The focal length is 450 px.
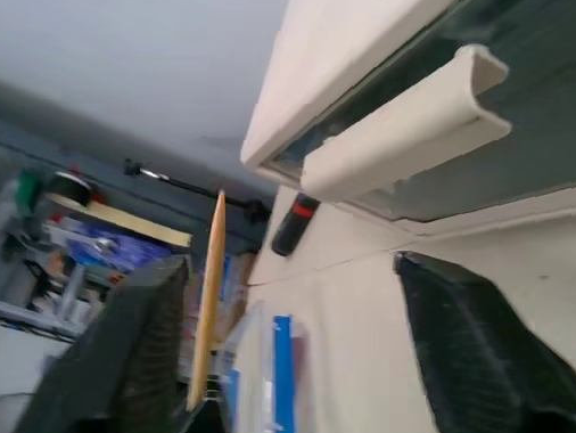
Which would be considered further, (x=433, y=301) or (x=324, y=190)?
(x=324, y=190)

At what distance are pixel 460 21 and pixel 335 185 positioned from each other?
10.2 cm

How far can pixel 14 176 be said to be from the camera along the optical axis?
111.7cm

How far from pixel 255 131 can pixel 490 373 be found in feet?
0.932

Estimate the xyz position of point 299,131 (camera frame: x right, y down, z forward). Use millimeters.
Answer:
(7, -52, 281)

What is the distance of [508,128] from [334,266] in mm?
436

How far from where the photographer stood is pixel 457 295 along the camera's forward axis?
0.074 m

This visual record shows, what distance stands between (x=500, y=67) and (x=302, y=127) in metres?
0.133

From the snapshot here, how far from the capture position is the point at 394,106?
7.36 inches

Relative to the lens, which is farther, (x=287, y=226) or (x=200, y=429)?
(x=287, y=226)

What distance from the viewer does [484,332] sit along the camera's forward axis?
0.067 meters

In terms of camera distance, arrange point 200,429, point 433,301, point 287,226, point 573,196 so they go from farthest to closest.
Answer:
point 287,226 > point 573,196 > point 200,429 > point 433,301

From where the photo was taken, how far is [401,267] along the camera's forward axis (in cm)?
10.3

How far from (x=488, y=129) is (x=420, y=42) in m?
0.045

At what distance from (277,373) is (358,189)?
278 mm

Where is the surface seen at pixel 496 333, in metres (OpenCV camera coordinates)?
(0.031, 0.017, 0.066)

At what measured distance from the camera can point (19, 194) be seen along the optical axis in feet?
3.576

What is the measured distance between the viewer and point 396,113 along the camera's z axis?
0.609ft

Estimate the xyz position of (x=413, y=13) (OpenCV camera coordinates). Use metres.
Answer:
(0.046, -0.074, 0.169)

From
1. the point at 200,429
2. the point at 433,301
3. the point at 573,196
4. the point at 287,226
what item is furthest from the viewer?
the point at 287,226

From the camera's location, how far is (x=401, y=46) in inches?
7.21

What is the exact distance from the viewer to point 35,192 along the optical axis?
1111 millimetres
